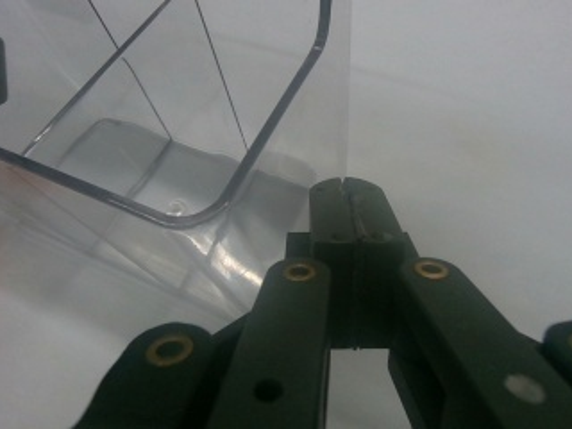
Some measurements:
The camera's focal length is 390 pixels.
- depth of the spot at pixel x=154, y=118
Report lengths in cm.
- 18.9 cm.
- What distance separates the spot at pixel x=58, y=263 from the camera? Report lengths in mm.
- 158 mm.
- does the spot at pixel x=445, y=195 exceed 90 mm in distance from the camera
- Yes.
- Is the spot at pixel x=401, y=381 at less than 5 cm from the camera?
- No.
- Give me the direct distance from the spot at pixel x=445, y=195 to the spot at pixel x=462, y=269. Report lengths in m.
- 0.031 m.
